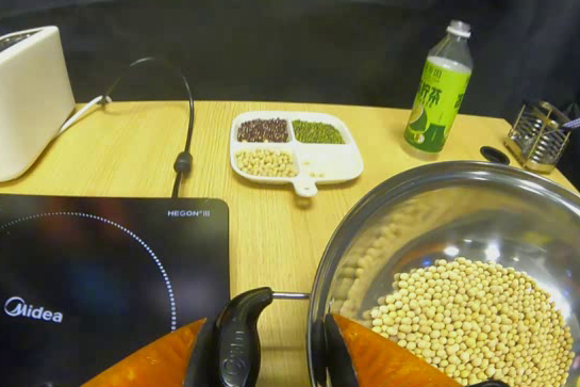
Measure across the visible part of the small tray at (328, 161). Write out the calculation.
Physical size ≈ 14.8 cm
Edge pixels: (229, 151), (361, 156)
Apparent size = sqrt((361 - 229)^2 + (156 - 151)^2) = 132 px
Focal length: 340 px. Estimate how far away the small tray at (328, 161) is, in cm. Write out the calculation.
Depth = focal length * physical size / apparent size = 340 * 14.8 / 132 = 38.1 cm
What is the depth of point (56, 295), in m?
0.172
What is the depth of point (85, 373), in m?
0.131
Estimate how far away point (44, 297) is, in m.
0.168
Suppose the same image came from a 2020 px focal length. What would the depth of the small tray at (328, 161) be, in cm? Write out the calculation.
Depth = focal length * physical size / apparent size = 2020 * 14.8 / 132 = 226.5 cm
